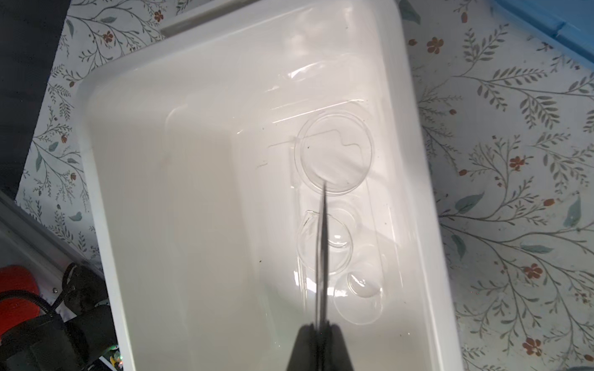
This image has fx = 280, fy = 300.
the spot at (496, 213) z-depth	11.0 in
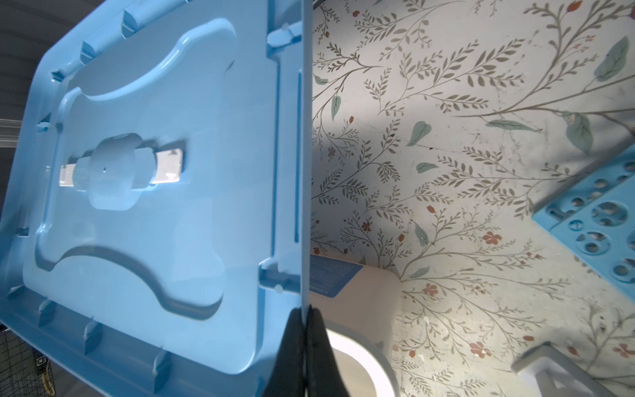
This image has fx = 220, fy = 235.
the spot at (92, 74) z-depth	7.0 in
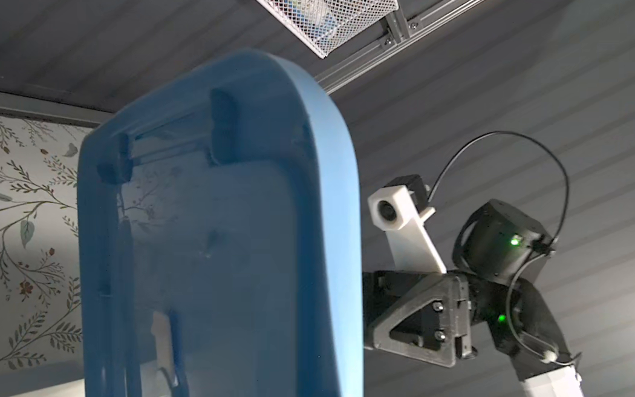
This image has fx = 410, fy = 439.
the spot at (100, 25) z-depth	20.0 in
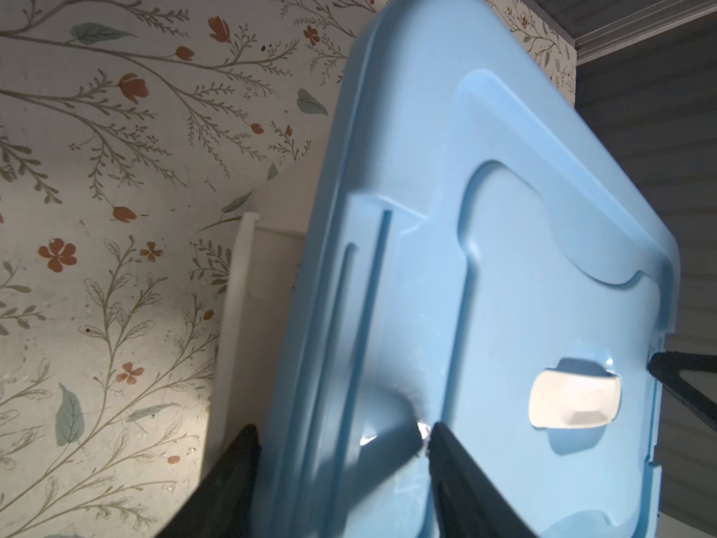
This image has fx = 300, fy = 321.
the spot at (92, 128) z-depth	6.8 in
